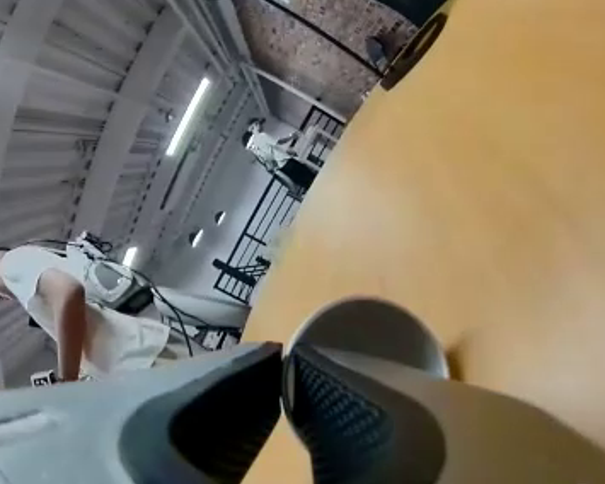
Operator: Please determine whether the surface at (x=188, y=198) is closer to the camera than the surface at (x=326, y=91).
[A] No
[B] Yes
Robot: A
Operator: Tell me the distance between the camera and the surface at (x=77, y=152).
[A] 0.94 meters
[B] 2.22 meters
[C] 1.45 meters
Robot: B
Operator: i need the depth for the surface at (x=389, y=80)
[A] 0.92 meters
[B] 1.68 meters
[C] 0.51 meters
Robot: C
